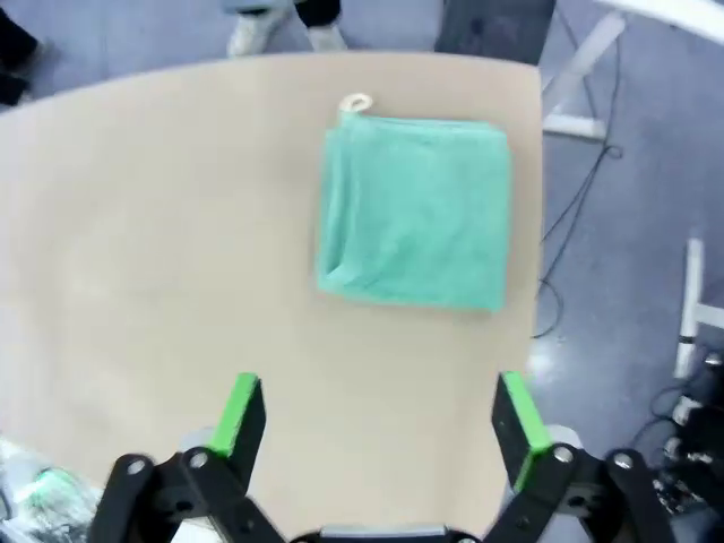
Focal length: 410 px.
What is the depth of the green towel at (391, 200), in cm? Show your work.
Physical size ≈ 18.1 cm
Endpoints: (322, 194), (512, 211)
Size in the image = √((512 - 322)² + (211 - 194)²) = 191 px
Distance = focal length · physical size / size in the image = 410 · 18.1 / 191 = 38.9 cm
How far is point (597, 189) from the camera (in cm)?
120.3
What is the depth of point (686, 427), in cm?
107.2
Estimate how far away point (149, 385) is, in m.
0.453
